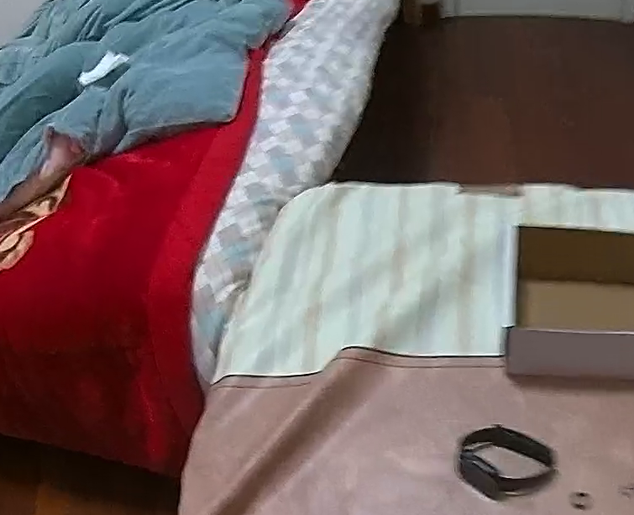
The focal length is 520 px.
depth reading for the open empty cardboard box: 17.2 inches
pixel of the bed: <65, 209>
depth offset the spot at <145, 184> relative to the spot at <553, 291>: 9.1 inches
